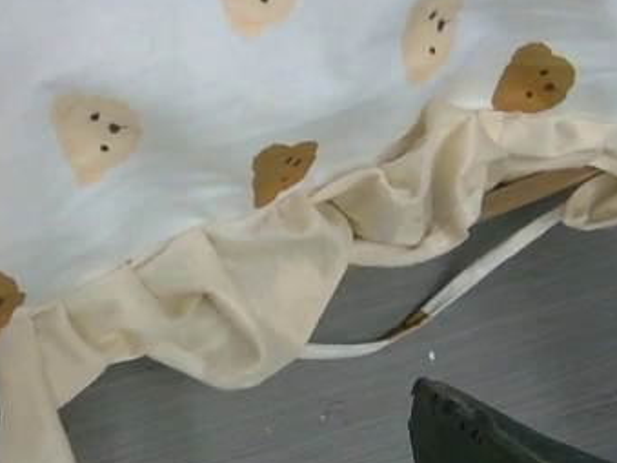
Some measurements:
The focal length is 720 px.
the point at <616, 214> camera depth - 41 centimetres.
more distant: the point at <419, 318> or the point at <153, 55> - The point at <419, 318>.
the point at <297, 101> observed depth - 28 centimetres.
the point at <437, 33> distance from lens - 31 centimetres.
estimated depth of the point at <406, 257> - 35 centimetres.
